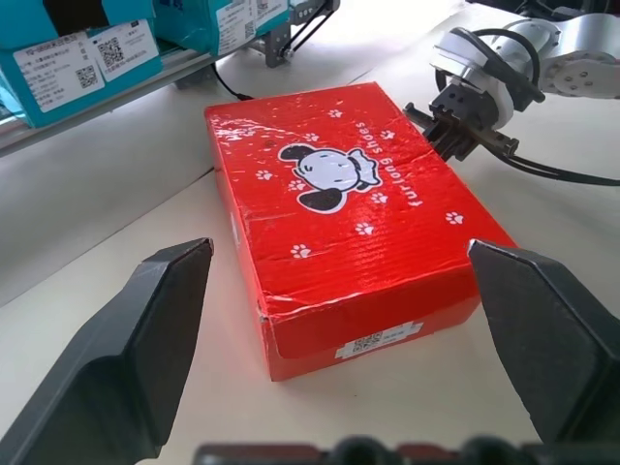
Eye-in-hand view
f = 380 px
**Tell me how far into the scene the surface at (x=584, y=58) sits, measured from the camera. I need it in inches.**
11.8

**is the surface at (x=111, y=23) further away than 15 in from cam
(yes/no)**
no

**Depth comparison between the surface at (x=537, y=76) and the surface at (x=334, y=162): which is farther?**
surface at (x=537, y=76)

